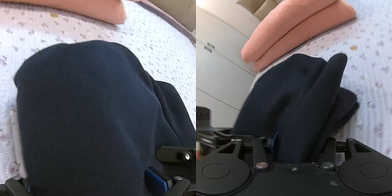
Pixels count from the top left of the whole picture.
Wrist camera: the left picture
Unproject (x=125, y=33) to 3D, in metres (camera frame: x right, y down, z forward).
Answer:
(0.090, -0.213, 0.515)

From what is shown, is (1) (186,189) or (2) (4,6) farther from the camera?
(2) (4,6)

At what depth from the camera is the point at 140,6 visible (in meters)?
0.921

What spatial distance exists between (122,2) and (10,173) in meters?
0.495

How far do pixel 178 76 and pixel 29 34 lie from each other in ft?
1.735

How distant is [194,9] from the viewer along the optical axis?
43.67 inches

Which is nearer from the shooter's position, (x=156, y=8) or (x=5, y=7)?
(x=5, y=7)

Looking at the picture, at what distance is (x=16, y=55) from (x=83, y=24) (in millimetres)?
222

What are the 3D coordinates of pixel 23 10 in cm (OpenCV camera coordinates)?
(-16.6, -20.7, 31.9)

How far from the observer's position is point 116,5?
1.391 feet

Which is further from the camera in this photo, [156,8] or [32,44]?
[156,8]

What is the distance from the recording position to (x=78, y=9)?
392 millimetres

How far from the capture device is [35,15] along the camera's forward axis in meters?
0.331

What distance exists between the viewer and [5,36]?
256mm

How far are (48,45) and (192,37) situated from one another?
1477mm

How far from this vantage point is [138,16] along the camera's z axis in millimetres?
743

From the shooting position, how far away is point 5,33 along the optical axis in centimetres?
26.0
